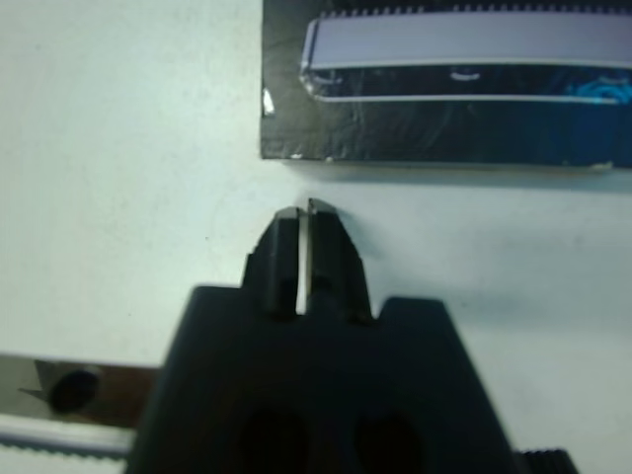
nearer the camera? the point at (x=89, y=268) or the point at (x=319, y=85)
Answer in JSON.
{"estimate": "point at (x=319, y=85)"}
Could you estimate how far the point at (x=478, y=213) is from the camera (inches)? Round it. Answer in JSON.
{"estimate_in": 4}
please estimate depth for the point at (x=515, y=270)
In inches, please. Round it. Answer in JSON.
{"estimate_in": 4}
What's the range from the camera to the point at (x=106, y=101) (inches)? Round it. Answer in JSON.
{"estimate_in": 5}
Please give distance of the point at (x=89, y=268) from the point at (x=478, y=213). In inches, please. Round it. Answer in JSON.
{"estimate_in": 7}
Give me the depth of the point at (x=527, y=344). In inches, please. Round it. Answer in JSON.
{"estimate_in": 5}
